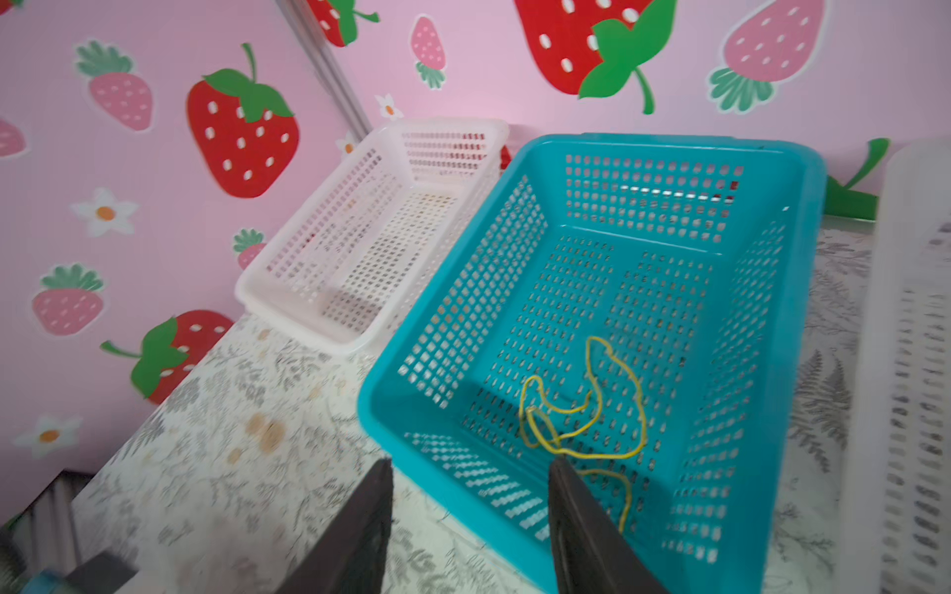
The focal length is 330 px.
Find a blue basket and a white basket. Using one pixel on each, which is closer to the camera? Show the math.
Blue basket: pixel (645, 242), depth ≈ 38.2 cm
White basket: pixel (335, 281), depth ≈ 52.4 cm
Depths: 38.2 < 52.4
Closer: blue basket
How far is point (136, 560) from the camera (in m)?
0.38
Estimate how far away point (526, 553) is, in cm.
18.2
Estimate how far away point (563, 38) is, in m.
0.38
